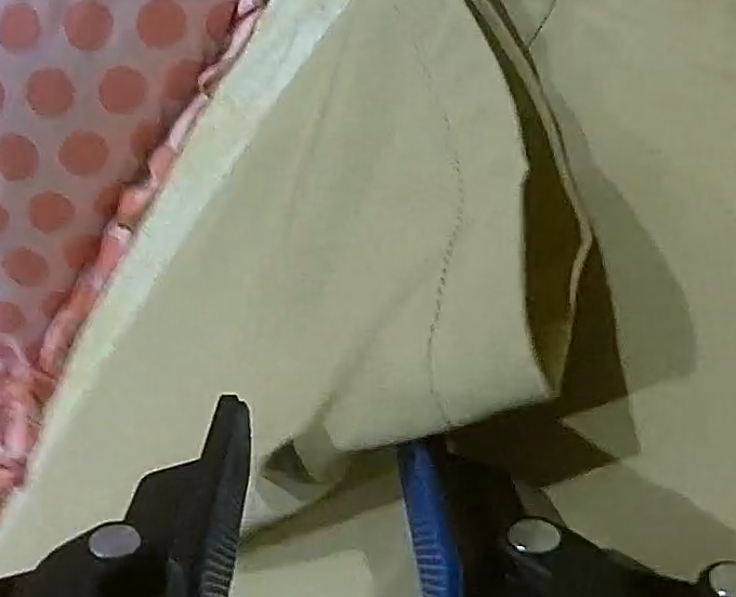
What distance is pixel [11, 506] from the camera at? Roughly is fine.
16 in or so.
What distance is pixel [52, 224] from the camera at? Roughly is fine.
15 in or so.
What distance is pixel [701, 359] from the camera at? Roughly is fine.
4 in or so.
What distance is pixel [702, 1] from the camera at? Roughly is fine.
4 in or so.
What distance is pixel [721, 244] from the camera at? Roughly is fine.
4 in or so.
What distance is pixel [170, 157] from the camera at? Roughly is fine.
14 in or so.
